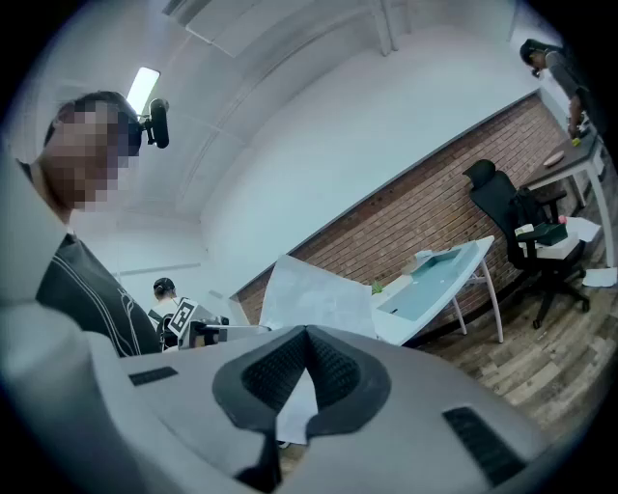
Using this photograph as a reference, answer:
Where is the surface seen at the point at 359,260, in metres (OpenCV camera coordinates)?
(0.450, 0.107, 1.267)

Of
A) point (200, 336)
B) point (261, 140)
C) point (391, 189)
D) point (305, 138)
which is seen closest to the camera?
point (200, 336)

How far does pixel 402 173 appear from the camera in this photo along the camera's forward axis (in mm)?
978

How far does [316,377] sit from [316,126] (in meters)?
1.782

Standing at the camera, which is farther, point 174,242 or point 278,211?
point 174,242

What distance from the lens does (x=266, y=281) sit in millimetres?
1766

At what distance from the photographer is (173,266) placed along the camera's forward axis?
5.238ft

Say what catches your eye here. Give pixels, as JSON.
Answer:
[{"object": "paper", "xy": [320, 295]}]

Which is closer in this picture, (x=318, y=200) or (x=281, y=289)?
(x=281, y=289)

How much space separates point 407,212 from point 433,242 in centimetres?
32.2

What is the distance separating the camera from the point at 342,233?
1334 millimetres

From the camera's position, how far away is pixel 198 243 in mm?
2105

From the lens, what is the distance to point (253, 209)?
1.642 meters

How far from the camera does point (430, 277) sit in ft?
2.043

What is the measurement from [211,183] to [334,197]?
78.46 inches

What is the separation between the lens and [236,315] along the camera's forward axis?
1.902 meters

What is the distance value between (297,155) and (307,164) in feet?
0.565

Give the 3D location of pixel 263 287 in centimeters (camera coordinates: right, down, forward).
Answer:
(-59.4, 48.7, 179.3)
